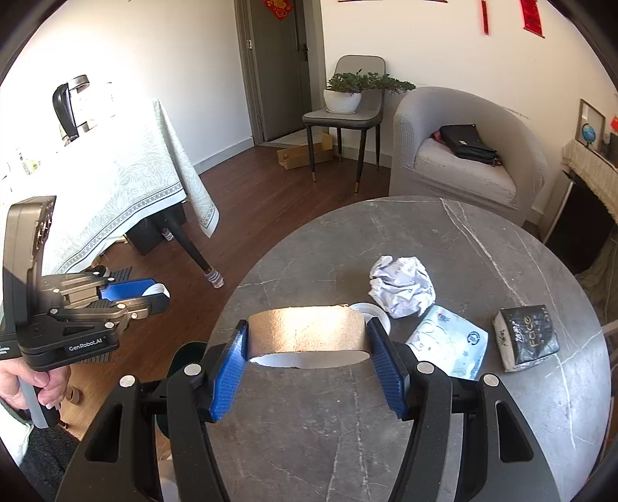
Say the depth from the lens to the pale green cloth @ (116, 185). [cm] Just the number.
40.8

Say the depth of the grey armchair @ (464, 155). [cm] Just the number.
83.7

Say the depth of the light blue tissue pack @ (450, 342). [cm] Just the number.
14.8

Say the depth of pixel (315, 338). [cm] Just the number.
9.8

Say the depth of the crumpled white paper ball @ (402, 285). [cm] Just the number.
17.1

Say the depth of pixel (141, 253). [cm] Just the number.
109.5

